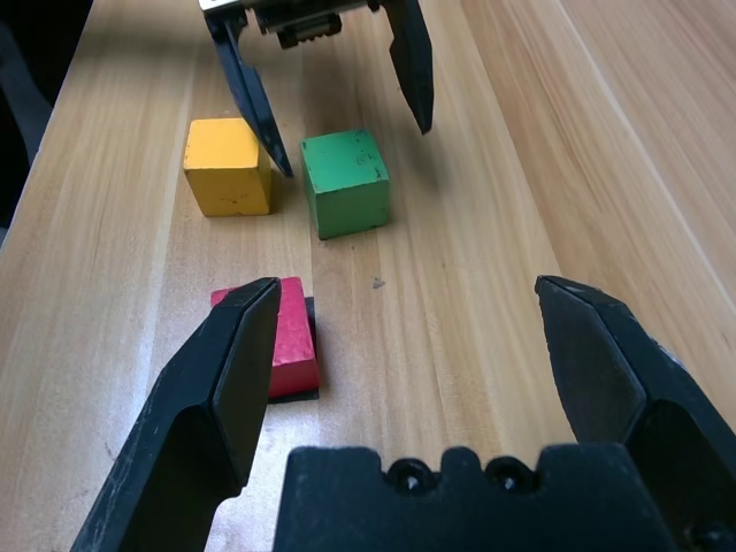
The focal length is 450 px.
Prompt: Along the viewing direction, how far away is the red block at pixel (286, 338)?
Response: about 19.0cm

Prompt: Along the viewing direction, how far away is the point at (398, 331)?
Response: about 23.2cm

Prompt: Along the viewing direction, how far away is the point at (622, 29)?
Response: about 38.6cm

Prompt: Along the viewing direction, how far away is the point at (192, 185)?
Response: about 24.6cm

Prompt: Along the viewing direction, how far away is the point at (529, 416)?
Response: about 21.1cm

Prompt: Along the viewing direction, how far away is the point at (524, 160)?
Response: about 30.1cm

